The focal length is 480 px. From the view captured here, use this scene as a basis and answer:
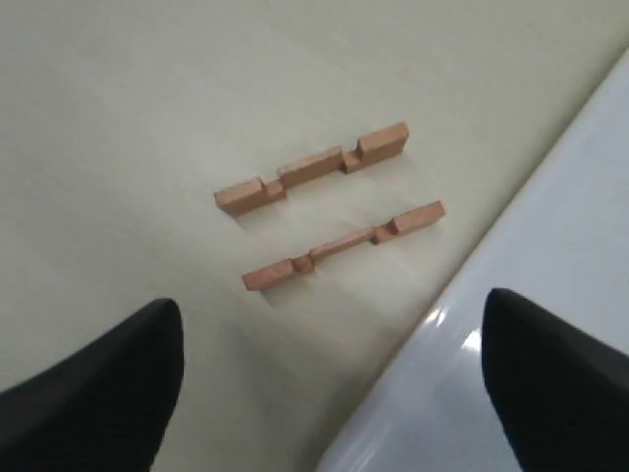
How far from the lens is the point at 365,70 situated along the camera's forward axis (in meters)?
0.21

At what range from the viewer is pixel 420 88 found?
204mm

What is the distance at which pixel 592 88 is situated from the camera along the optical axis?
20.0cm

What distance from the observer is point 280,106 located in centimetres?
20.4

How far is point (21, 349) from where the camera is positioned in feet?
0.61

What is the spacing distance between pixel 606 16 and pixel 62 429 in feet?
0.80

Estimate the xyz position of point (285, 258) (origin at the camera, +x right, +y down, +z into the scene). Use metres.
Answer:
(-0.011, 0.016, 0.189)

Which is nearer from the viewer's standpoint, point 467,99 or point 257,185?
point 257,185

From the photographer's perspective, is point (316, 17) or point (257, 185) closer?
point (257, 185)

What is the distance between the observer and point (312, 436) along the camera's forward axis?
0.572 feet

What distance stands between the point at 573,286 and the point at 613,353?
0.346ft

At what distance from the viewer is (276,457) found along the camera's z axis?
6.81 inches

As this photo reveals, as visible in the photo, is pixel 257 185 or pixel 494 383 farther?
pixel 257 185

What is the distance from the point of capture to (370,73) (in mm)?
207

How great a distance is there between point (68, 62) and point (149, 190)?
70mm

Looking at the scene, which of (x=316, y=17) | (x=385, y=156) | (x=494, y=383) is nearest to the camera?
(x=494, y=383)

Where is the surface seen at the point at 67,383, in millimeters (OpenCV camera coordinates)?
(-39, 26, 77)

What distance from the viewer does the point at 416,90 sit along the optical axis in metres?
0.20

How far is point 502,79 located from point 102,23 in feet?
0.57

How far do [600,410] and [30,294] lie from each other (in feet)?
0.63

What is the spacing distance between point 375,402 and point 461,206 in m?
0.08

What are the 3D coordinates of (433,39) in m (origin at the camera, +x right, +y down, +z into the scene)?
(0.052, -0.076, 0.209)

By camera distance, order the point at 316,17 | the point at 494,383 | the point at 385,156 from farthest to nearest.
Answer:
the point at 316,17
the point at 385,156
the point at 494,383
